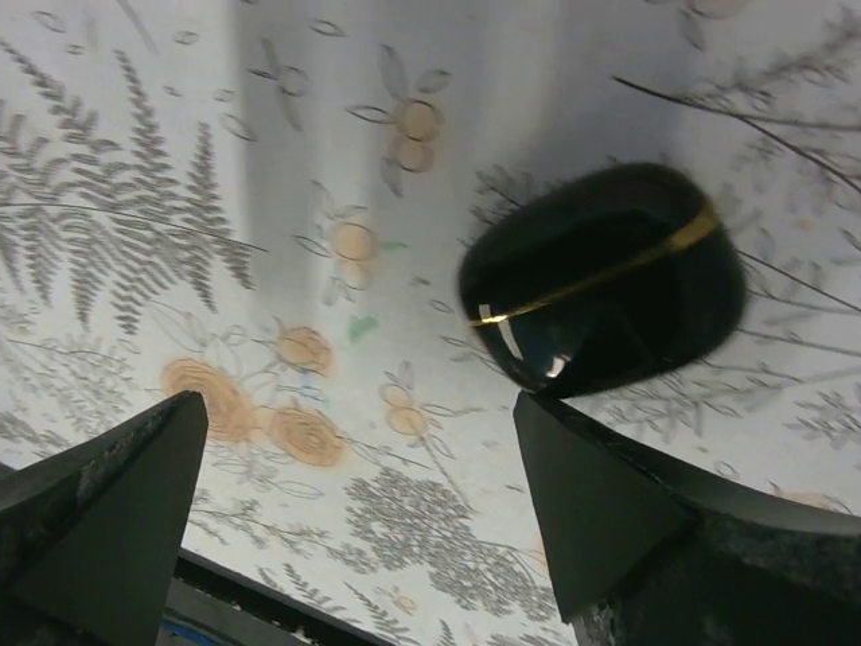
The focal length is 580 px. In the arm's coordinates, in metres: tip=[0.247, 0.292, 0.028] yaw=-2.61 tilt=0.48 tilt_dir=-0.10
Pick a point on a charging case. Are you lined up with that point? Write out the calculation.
Charging case: pixel (602, 276)
Going straight down, the gripper lands at: (394, 349)
Offset right in the image: about 0.049 m
Offset up in the image: about 0.046 m
Image right, in the arm's axes = (cos(yaw), sin(yaw)) = (cos(-2.61), sin(-2.61)) = (-0.862, -0.507)
Image up, in the arm's axes = (-sin(yaw), cos(yaw)) = (0.507, -0.862)
Move = offset right * image right + offset up * image up = 0.049 * (-0.862, -0.507) + 0.046 * (0.507, -0.862) = (-0.019, -0.064) m
New position = tip + move = (0.247, 0.292) + (-0.019, -0.064) = (0.228, 0.228) m
Length of the move = sqrt((-0.019)^2 + (-0.064)^2) = 0.067 m
Lined up (within 0.02 m)? 0.067 >= 0.02, so no
